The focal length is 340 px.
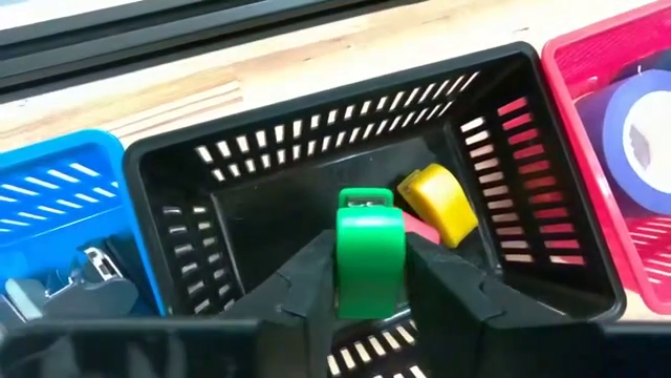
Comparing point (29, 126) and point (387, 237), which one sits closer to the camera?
point (387, 237)

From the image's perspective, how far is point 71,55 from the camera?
0.486 ft

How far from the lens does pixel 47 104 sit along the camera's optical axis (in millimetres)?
154

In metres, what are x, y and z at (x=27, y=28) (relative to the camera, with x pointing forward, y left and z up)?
(0.145, 0.134, 0.071)

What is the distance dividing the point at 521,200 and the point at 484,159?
2.6 cm

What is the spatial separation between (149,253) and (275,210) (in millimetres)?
65

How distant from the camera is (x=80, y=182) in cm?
12.2

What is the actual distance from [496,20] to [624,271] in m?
0.14

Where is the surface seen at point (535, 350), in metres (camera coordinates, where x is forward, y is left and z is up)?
(0.044, -0.026, -0.020)

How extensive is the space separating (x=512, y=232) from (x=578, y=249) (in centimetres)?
3.1

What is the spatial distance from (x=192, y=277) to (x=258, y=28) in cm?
12.5

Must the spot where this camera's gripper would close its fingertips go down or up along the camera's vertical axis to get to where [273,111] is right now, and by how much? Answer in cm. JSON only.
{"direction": "up", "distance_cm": 4.6}

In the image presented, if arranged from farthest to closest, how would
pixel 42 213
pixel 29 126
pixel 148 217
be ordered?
pixel 29 126
pixel 42 213
pixel 148 217

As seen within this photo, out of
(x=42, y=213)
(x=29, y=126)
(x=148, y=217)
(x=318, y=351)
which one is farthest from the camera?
(x=29, y=126)

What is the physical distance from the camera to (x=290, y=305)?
0.06m

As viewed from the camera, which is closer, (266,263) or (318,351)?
(318,351)

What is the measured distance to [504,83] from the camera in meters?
0.14

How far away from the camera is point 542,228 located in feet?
0.50

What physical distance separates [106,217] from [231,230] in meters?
0.05

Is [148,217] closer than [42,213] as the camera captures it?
Yes

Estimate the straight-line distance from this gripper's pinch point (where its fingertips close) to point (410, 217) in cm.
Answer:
5.0

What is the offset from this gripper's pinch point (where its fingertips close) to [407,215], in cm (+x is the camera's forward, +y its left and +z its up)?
(4.4, -2.1, 0.9)

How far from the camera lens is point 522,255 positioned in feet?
0.54

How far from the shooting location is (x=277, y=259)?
0.16m

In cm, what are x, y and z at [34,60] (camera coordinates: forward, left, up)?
(14.6, 13.2, 5.8)

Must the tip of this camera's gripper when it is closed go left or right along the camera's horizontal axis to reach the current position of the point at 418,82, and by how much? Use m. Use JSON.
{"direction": "right", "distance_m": 0.020}

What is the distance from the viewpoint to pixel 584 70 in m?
0.16
